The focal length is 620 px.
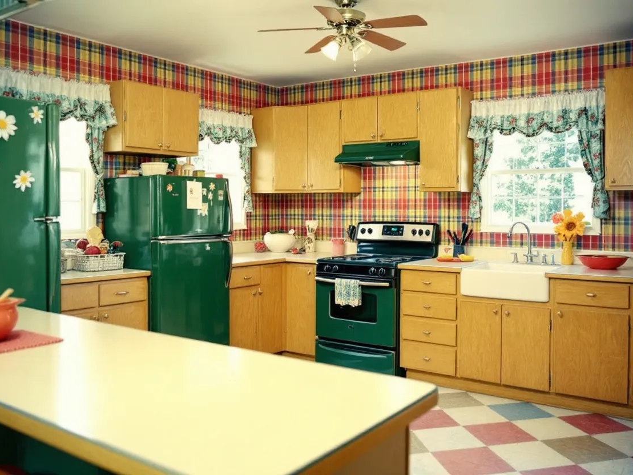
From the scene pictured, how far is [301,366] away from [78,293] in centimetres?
250

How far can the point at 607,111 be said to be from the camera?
4189mm

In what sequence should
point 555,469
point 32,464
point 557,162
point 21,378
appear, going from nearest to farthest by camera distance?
1. point 21,378
2. point 32,464
3. point 555,469
4. point 557,162

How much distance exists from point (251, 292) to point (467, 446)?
219 centimetres

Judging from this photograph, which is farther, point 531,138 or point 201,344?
point 531,138

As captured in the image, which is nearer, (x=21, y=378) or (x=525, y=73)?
(x=21, y=378)

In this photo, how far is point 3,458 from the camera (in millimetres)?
1917

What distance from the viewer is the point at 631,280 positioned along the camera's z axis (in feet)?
12.4

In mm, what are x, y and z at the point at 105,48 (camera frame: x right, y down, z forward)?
(-1554, -1392, 4540)

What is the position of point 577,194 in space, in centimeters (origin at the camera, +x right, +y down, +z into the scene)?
(196, -32, 467)

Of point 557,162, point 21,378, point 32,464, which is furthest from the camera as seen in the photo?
point 557,162

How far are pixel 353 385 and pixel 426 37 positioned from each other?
11.4 feet

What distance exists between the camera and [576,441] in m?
3.50

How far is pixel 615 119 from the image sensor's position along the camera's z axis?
4154mm

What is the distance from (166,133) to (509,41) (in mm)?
2593

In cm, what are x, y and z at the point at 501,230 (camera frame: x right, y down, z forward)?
(147, -6, 493)

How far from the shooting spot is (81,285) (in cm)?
373

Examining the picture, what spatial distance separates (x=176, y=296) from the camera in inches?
168

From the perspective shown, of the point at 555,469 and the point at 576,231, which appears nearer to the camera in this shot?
the point at 555,469

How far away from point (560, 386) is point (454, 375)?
28.7 inches

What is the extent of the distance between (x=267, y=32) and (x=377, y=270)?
188 cm

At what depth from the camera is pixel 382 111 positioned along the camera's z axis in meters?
5.10

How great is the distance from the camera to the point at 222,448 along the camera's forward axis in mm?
1054
